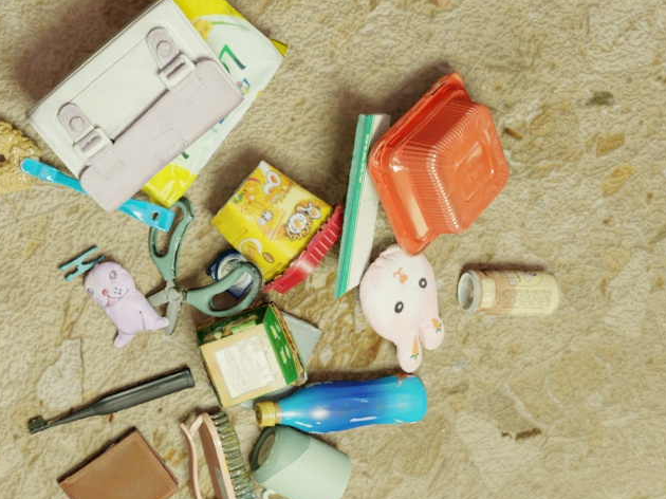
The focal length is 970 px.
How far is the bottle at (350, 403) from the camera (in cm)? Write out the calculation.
Edges: (255, 415), (426, 396)
Physical span ≈ 21.6 cm
Apparent span = √((426 - 255)² + (415 - 396)²) = 172 px
Distance = focal length × physical span / apparent span = 970 × 21.6 / 172 = 121.8 cm
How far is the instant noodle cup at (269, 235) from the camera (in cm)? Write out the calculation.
Edges: (235, 191), (320, 261)
Physical span ≈ 13.0 cm
Apparent span = √((320 - 235)² + (261 - 191)²) = 110 px
Distance = focal length × physical span / apparent span = 970 × 13.0 / 110 = 114.6 cm
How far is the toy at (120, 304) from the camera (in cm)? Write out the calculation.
Edges: (103, 261), (138, 332)
Physical span ≈ 9.6 cm
Apparent span = √((138 - 103)² + (332 - 261)²) = 79 px
Distance = focal length × physical span / apparent span = 970 × 9.6 / 79 = 117.9 cm
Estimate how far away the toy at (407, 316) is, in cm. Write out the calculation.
Edges: (375, 258), (438, 346)
Physical span ≈ 13.7 cm
Apparent span = √((438 - 375)² + (346 - 258)²) = 108 px
Distance = focal length × physical span / apparent span = 970 × 13.7 / 108 = 123.0 cm
